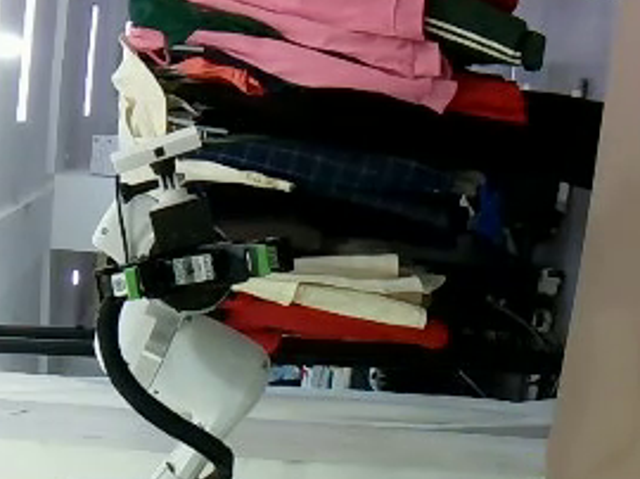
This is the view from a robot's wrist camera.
pixel <484, 100> observed depth = 1.85 m
further back: pixel <444, 186> or pixel <631, 176> = Pixel <444, 186>
nearer to lens (pixel <103, 15> / pixel <510, 36>) = Pixel <510, 36>
